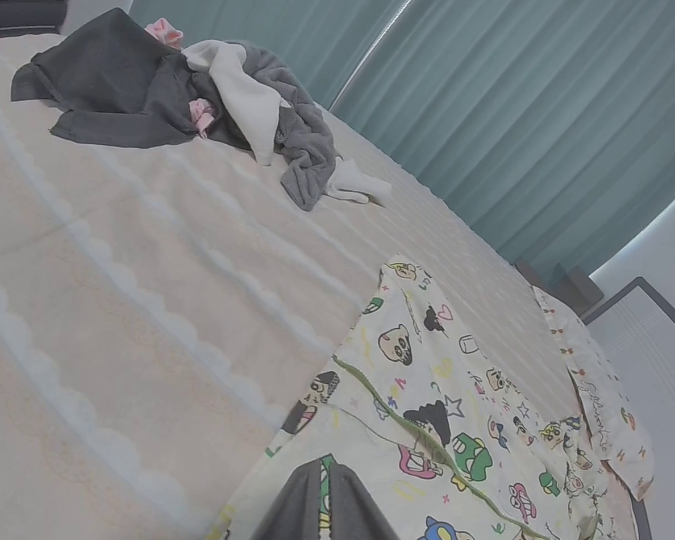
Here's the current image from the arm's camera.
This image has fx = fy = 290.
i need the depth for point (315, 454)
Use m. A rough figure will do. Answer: 0.15
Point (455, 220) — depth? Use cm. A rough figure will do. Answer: 110
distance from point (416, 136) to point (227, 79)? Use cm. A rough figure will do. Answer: 121
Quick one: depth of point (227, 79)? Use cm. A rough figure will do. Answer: 36
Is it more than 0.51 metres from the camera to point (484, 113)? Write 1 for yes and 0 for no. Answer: 1
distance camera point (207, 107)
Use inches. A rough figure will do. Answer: 15
